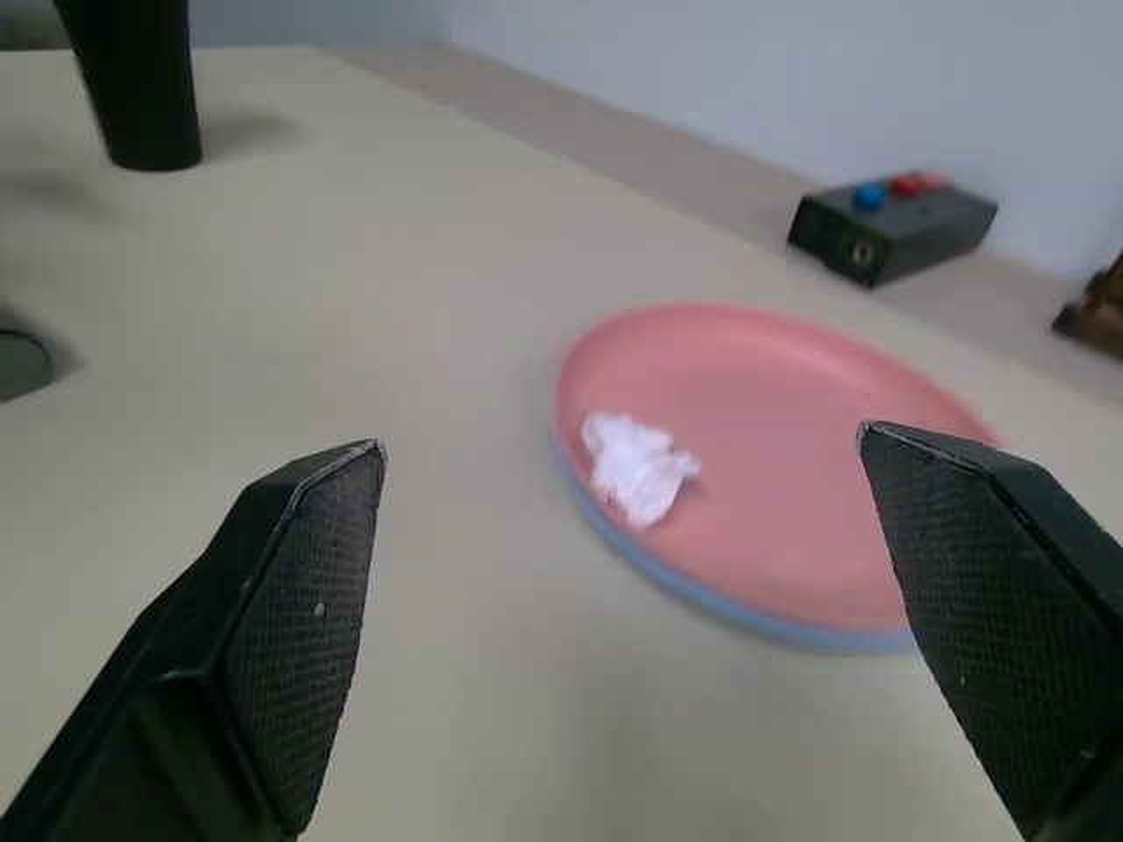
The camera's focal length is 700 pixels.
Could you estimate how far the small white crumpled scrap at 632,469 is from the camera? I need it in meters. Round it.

Around 0.28 m.

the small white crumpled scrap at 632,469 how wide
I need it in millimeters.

52 mm or so.

